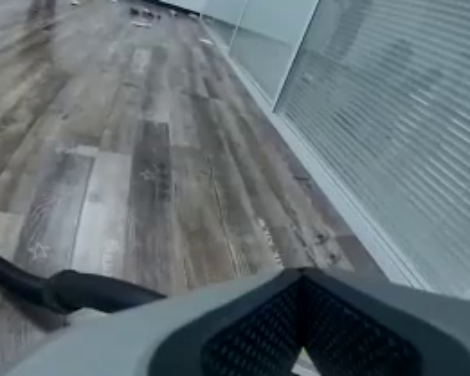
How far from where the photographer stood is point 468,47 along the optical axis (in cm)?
43.6

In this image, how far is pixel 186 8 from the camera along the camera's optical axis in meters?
3.71

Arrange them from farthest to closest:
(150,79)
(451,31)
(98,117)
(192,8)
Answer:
(192,8) > (150,79) > (98,117) > (451,31)

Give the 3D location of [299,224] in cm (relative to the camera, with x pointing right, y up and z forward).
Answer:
(17.3, -10.1, 72.9)

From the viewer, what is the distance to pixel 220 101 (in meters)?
1.29

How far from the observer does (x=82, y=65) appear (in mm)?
1120

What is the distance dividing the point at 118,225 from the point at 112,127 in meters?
0.41

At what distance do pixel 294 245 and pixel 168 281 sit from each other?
1.016ft

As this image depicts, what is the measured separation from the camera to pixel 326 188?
2.935 ft

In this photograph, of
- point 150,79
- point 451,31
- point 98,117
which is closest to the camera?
point 451,31

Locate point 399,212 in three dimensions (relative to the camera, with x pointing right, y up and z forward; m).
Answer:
(0.437, -0.081, 0.657)

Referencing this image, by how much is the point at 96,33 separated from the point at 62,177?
1.49 metres

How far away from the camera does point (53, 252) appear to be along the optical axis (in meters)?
0.47

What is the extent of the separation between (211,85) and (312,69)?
0.62m

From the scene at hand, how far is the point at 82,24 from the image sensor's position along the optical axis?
1.66m

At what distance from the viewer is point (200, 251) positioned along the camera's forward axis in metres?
0.58

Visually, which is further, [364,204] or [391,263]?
[364,204]

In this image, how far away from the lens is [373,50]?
724 mm

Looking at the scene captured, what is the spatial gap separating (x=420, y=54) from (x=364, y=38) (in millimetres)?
251

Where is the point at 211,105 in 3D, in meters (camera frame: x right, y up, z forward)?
(-0.115, 0.376, 1.223)

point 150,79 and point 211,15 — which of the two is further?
point 211,15

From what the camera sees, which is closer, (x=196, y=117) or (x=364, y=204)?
(x=364, y=204)

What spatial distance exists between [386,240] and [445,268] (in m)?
0.18
